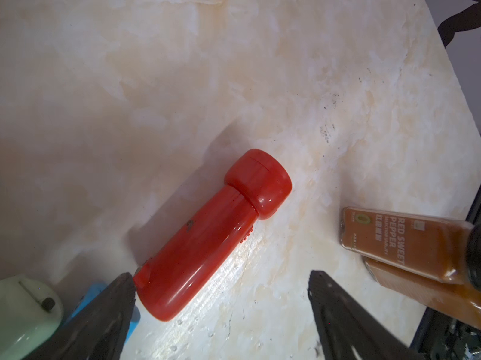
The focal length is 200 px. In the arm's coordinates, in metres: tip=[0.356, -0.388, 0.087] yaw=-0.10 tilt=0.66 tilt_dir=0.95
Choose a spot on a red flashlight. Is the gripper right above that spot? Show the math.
Red flashlight: pixel (209, 236)
Where the gripper would land: (200, 262)
Error right in the picture ≈ 0.007 m
Error up in the picture ≈ 0.015 m
Picture right, in the arm's axes = (cos(yaw), sin(yaw)) = (cos(-0.10), sin(-0.10)) = (0.995, -0.100)
Picture up, in the arm's axes = (-sin(yaw), cos(yaw)) = (0.100, 0.995)
Move = error right × picture right + error up × picture up = 0.007 × (0.995, -0.100) + 0.015 × (0.100, 0.995) = (0.008, 0.014) m
Target = tip + move = (0.356, -0.388) + (0.008, 0.014) = (0.364, -0.374) m
Length of the move = √(0.008² + 0.014²) = 0.016 m
Lined up (within 0.02 m)? 0.016 < 0.02, so yes
